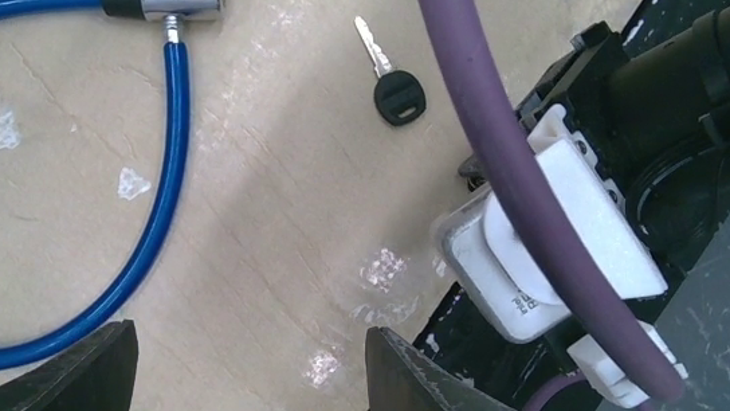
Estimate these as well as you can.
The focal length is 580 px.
- Under 5 inches from my fingertips to the silver key at x=383, y=67?
- no
